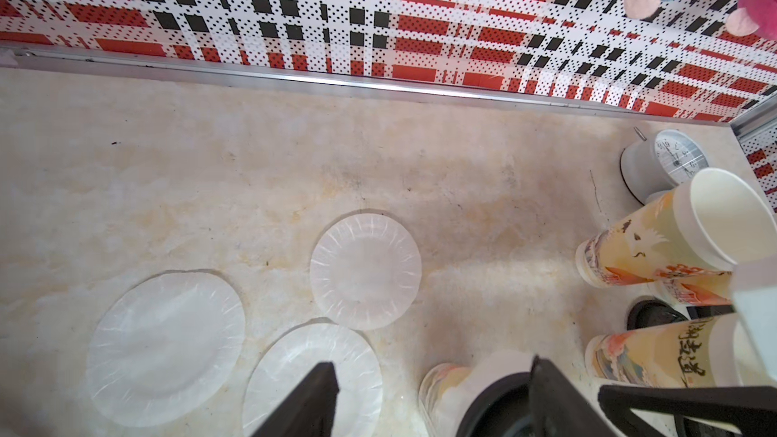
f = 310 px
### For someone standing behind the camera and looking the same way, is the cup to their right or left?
right

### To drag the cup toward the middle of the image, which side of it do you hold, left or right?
left

